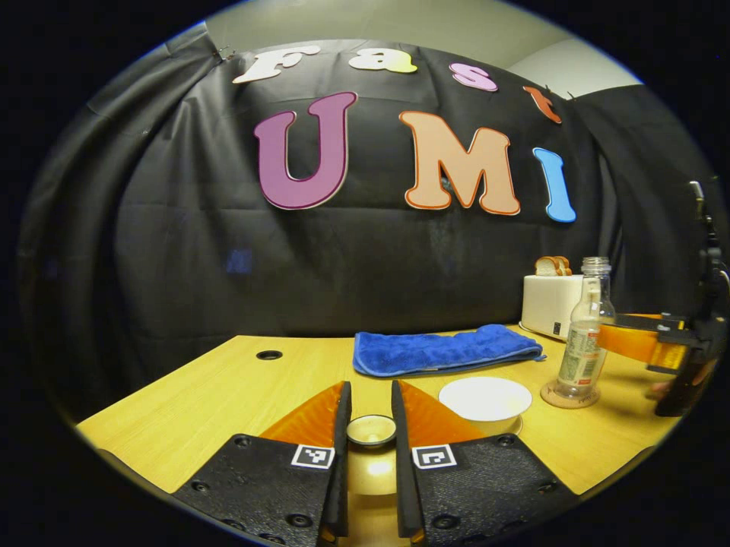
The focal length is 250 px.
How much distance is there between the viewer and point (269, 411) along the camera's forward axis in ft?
0.74

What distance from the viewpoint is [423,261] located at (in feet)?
1.78

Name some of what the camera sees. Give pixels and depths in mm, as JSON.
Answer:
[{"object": "white teacup", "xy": [486, 399], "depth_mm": 167}, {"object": "teacup lid", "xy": [371, 430], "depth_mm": 96}]

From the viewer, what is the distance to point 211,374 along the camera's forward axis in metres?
0.30

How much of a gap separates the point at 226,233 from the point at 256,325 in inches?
10.39

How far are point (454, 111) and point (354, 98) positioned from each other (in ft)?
1.06

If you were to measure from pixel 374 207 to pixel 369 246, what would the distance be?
9.7 centimetres

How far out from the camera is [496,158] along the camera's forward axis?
1.674ft

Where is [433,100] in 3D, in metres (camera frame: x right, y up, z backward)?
(0.176, 0.543, -0.494)

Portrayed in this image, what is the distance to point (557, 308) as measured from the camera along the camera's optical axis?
402mm

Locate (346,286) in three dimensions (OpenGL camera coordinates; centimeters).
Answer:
(-4.2, -3.2, -55.3)

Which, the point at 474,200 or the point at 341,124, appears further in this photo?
the point at 474,200

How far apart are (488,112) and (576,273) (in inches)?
24.81

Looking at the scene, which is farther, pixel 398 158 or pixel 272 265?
pixel 272 265

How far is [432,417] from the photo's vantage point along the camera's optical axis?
0.10 meters

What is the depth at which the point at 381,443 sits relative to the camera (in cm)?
8.5

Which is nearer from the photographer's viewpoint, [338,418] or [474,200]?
[338,418]

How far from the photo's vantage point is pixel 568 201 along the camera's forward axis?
0.54m
